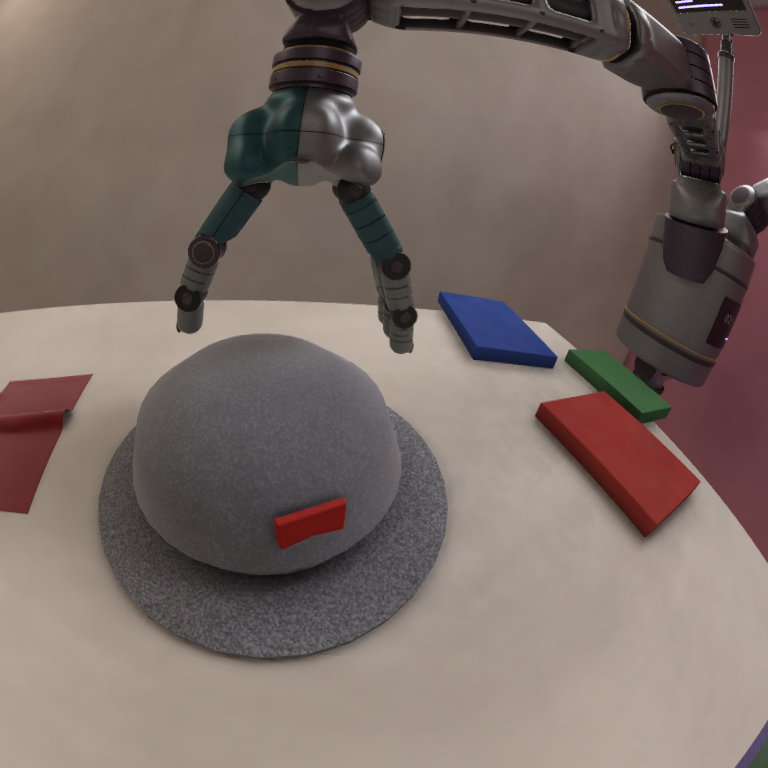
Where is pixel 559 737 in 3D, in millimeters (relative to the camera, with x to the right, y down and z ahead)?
(123, 248, 129)

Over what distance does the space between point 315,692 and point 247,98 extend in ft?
4.849

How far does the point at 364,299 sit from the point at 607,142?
1432 millimetres

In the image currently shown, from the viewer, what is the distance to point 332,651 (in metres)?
0.186

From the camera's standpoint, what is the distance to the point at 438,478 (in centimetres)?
32.9

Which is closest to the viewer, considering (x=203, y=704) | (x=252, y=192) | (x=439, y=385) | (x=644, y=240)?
(x=203, y=704)

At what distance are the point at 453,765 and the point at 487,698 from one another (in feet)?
0.184

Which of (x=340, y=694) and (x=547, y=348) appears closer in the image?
(x=340, y=694)

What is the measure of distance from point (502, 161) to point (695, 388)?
62.89 inches

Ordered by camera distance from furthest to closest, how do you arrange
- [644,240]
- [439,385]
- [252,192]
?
1. [644,240]
2. [439,385]
3. [252,192]

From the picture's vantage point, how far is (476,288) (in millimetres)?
1493

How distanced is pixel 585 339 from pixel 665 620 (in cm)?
188.9

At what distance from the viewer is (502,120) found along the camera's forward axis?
3.496 feet

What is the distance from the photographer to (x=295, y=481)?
193mm

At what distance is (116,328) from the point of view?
1.626 feet

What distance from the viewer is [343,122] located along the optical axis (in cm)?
24.1

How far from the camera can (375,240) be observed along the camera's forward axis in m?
0.292

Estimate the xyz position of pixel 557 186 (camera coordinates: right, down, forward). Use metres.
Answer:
(0.780, -0.888, 1.257)

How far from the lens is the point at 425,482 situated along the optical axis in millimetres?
318

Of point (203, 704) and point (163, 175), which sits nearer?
point (203, 704)

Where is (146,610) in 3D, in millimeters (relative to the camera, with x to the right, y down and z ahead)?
(-168, 160, 169)

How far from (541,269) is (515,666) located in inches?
64.74

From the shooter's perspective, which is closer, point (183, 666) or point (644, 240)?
point (183, 666)
